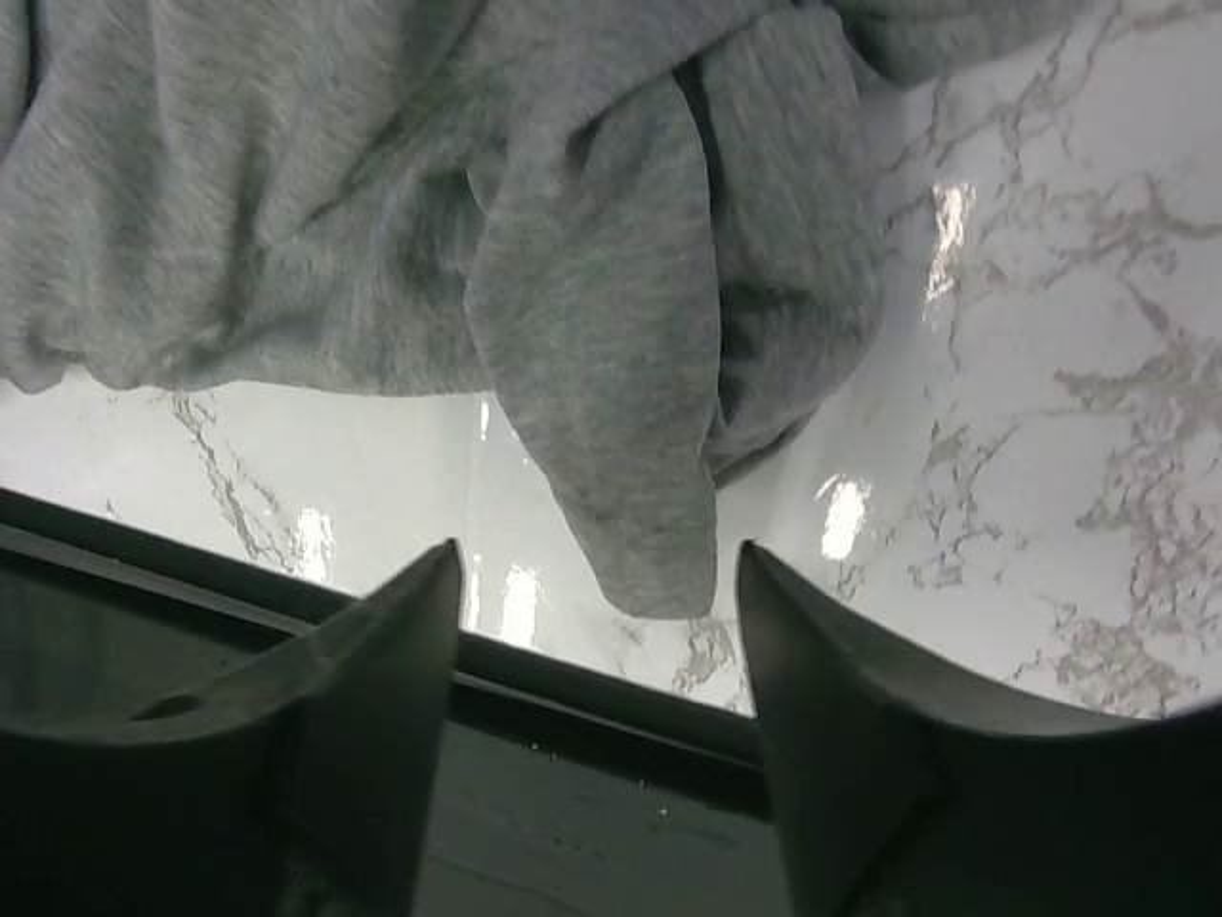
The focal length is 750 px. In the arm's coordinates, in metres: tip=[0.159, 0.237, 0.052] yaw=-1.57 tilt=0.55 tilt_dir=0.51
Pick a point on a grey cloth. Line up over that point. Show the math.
Grey cloth: at (337, 195)
Going straight down, the gripper lands at: (614, 536)
Gap right in the image ≈ -0.067 m
Gap up in the image ≈ 0.068 m
Image right, in the arm's axes = (cos(yaw), sin(yaw)) = (cos(-1.57), sin(-1.57)) = (0.001, -1.000)
Image up, in the arm's axes = (-sin(yaw), cos(yaw)) = (1.000, 0.001)
Move = gap right * image right + gap up * image up = -0.067 * (0.001, -1.000) + 0.068 * (1.000, 0.001) = (0.068, 0.067) m
Goal = tip + move = (0.159, 0.237) + (0.068, 0.067) = (0.227, 0.304) m
Distance to move = sqrt(0.068^2 + 0.067^2) = 0.095 m
Lined up before moving (within 0.02 m)? 0.095 >= 0.02, so no
